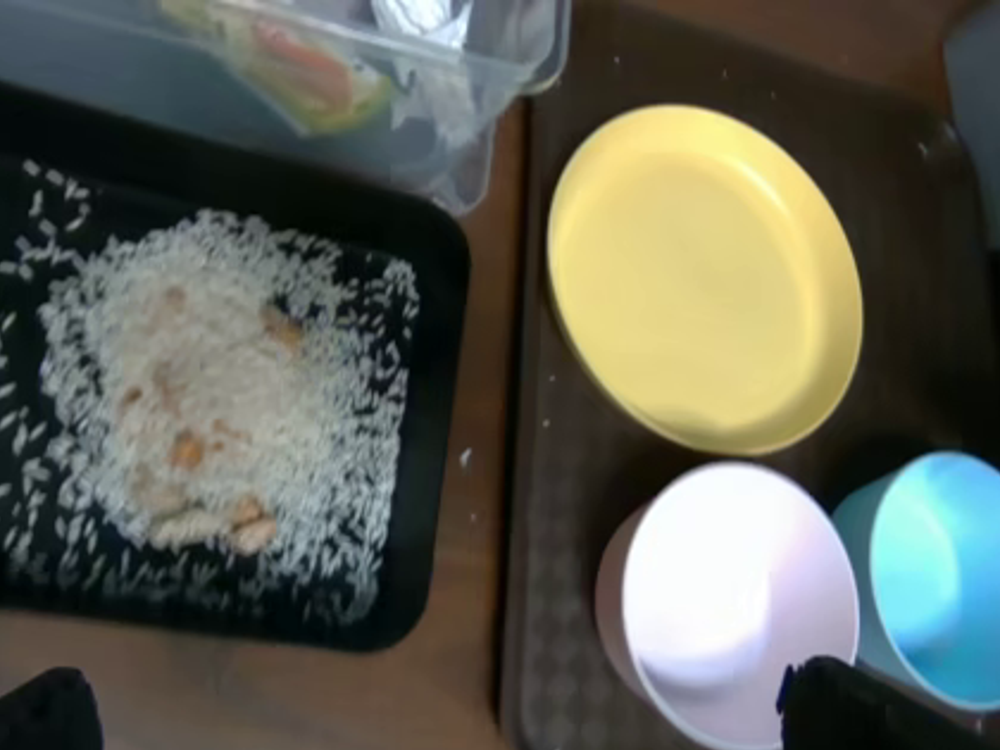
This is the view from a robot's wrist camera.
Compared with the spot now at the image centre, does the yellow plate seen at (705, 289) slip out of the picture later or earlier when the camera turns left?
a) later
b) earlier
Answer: b
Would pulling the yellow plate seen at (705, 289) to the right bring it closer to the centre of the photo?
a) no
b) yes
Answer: a
